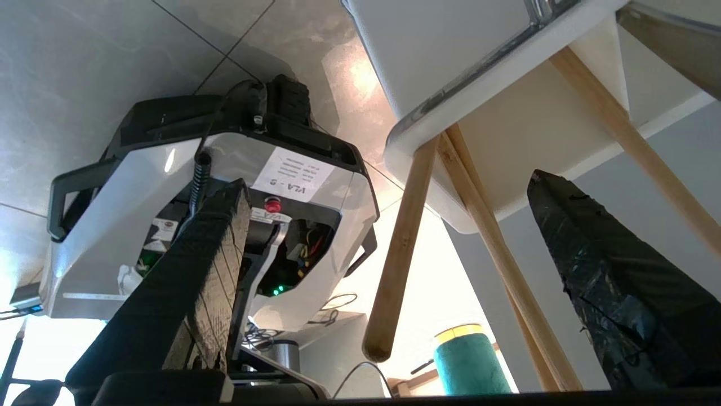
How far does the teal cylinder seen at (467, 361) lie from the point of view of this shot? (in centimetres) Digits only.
200.1

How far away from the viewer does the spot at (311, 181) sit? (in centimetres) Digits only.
58.7

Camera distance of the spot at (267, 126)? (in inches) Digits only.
21.1

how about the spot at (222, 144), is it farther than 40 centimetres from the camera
yep

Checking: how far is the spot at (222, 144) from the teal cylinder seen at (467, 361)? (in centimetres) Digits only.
192.6

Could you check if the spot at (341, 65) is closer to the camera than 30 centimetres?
nope

